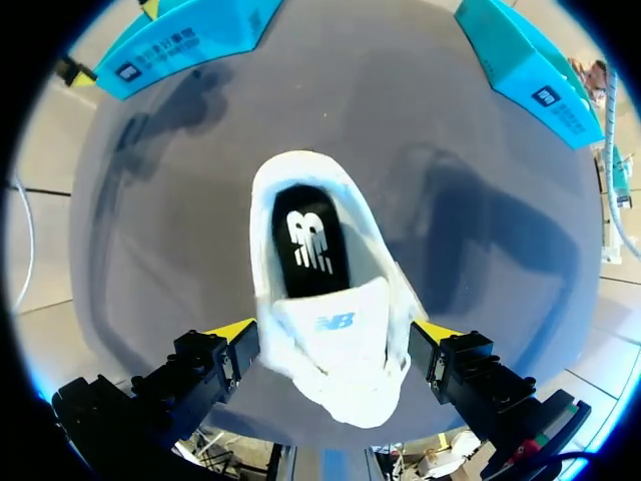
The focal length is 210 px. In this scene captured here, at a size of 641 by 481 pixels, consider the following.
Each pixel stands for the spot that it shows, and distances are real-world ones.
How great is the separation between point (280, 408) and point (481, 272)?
0.332 metres

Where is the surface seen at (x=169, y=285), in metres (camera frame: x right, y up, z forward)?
(-0.220, -0.052, 0.215)

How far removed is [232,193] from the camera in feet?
0.700

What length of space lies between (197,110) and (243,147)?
117mm

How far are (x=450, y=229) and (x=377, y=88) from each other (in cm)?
20.1

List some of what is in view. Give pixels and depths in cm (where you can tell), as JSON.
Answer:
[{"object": "shoe", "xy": [331, 381]}, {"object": "black insole", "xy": [307, 246], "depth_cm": 17.4}]

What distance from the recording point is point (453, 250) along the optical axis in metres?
0.225

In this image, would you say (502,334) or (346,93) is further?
(502,334)

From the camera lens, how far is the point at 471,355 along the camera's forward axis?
2.55 inches

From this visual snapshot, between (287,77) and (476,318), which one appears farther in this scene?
(476,318)

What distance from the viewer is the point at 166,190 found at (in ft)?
0.686

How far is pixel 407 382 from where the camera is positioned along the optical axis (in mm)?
231

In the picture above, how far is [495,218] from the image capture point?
0.225 m

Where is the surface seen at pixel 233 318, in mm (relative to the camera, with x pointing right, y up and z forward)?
(-120, -85, 220)

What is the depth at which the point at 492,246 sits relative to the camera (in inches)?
8.91

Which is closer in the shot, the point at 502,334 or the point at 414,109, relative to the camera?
the point at 414,109

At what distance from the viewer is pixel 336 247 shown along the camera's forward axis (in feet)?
0.577

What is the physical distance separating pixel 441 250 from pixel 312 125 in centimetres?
20.6
